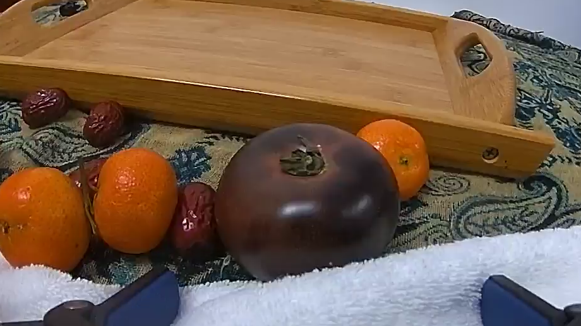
[INFO] the dark purple round fruit at <308, 197> est. width: 2.5 inches
[INFO] the dark purple round fruit at <308, 197>-the tray at <221, 58> closer to camera: The dark purple round fruit
[INFO] the orange at <38, 211> / the dark purple round fruit at <308, 197> distance: 3.7 inches
